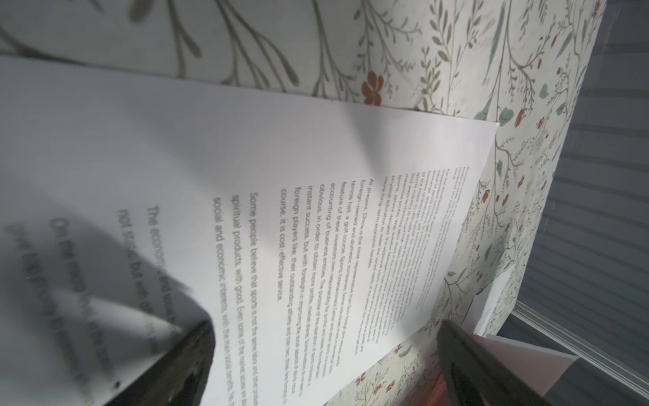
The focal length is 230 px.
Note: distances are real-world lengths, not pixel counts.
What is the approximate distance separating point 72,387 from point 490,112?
0.862ft

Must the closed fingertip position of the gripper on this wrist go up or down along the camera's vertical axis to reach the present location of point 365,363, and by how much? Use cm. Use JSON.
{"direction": "down", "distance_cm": 8.3}

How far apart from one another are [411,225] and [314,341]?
0.099 meters

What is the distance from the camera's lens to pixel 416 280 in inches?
8.13

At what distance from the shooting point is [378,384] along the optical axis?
246 mm

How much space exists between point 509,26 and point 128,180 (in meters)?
0.221

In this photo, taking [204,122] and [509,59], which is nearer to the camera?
[204,122]

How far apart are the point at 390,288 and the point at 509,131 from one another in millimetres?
177

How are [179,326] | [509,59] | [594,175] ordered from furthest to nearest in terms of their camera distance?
[594,175] > [509,59] > [179,326]

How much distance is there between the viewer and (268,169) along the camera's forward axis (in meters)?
0.086

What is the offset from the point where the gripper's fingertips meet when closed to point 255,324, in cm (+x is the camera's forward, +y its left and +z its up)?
(1.6, 3.2, -0.4)

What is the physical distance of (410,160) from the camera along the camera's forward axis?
0.137 meters

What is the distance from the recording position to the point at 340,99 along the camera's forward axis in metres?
0.094

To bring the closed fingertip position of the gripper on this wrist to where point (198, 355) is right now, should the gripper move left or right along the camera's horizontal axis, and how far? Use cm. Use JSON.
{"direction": "left", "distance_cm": 4.5}

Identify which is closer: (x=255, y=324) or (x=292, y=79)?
(x=292, y=79)

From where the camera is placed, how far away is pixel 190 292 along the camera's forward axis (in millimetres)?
85

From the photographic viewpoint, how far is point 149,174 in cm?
6.5

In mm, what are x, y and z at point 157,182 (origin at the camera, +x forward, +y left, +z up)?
(67, 49, 6)

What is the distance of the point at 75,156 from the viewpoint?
2.18 inches

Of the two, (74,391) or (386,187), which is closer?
(74,391)

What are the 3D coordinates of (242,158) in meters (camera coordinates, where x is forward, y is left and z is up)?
(0.079, 0.028, 0.014)

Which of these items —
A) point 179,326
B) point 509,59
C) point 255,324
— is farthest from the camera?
point 509,59

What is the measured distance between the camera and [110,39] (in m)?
0.052

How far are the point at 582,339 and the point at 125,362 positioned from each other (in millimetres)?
1119

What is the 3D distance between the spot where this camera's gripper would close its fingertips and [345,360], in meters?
0.107

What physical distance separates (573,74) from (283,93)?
37.1 centimetres

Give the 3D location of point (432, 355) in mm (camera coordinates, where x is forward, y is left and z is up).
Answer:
(342, -162, -215)
